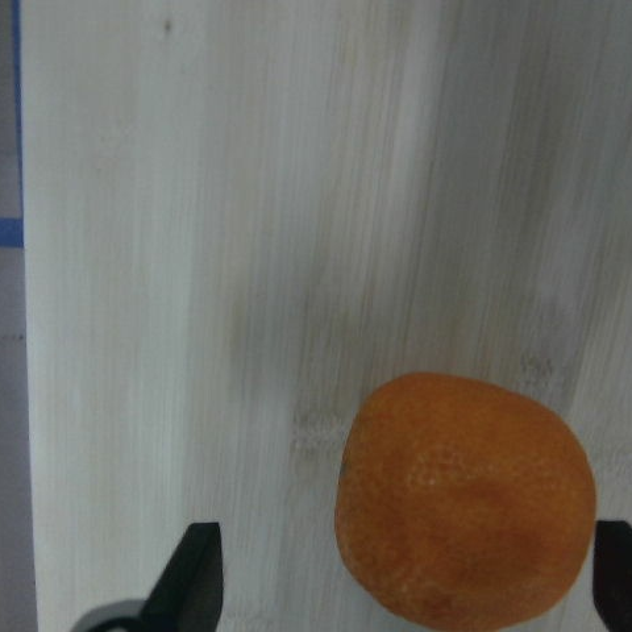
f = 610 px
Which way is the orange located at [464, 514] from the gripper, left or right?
right

